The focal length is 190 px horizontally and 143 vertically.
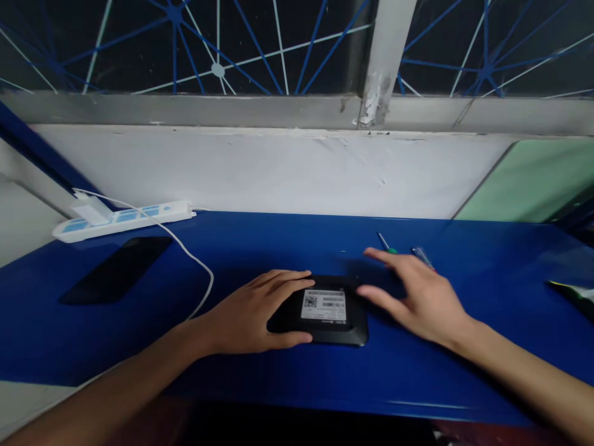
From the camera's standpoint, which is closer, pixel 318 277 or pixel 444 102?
pixel 318 277

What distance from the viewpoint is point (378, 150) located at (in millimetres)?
348

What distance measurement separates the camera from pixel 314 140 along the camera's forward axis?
35.2 cm

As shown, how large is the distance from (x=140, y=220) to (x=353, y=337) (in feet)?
1.620

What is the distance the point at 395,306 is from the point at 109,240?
60.5cm

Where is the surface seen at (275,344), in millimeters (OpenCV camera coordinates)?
(-23, 174, 218)

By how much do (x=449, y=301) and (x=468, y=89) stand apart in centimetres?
50.4

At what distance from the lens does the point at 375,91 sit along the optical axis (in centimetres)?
32.8

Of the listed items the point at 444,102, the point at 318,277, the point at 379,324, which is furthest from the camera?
the point at 444,102

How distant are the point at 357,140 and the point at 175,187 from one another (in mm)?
437

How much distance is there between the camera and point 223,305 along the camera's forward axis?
25.0 cm

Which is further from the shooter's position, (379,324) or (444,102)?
(444,102)

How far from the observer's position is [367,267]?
31.2cm

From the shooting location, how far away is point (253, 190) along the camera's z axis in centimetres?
46.6

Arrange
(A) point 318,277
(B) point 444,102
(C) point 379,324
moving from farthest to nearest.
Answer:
(B) point 444,102, (A) point 318,277, (C) point 379,324

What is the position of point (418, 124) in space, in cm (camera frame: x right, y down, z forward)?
(26.8, -28.9, 39.6)

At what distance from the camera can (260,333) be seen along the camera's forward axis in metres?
0.224

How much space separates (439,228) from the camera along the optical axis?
1.536 ft

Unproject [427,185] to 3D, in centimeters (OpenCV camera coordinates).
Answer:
(28.8, -11.0, 39.8)

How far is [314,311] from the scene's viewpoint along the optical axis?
256 mm

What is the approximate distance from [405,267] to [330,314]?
0.421 feet

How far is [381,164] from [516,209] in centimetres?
36.6
